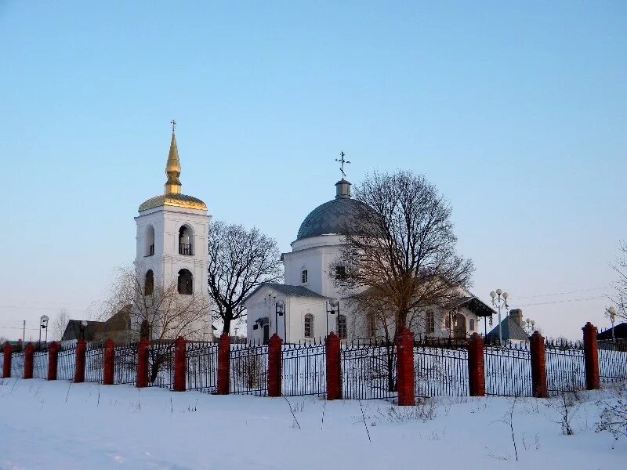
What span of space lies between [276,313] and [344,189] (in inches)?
412

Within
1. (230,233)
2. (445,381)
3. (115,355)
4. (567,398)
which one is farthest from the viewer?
(230,233)

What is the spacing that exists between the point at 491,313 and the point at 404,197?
14.8 m

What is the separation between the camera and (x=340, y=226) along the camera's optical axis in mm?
43500

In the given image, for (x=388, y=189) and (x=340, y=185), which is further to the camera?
(x=340, y=185)

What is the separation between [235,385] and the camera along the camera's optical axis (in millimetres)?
20953

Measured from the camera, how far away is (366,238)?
118 feet

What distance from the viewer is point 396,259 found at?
35562mm

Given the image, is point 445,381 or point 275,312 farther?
point 275,312

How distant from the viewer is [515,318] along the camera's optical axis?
187 feet

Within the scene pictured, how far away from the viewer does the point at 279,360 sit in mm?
19141

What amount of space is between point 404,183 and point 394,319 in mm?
7691

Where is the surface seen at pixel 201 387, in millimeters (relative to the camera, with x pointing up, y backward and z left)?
(-4610, -21516, 3401)

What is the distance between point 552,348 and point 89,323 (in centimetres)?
5768

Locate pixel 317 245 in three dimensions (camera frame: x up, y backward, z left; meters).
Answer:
(-0.66, -44.41, -0.27)

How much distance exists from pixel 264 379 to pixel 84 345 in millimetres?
10281

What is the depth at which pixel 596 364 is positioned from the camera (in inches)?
795

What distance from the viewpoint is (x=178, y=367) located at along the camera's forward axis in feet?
71.8

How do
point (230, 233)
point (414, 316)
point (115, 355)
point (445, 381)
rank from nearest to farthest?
1. point (445, 381)
2. point (115, 355)
3. point (414, 316)
4. point (230, 233)

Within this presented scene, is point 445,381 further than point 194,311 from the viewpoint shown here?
No

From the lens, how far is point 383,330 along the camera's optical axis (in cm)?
4138

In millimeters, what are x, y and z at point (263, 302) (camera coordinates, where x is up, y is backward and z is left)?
(-4294, -45062, 3152)

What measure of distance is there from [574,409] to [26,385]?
19926mm
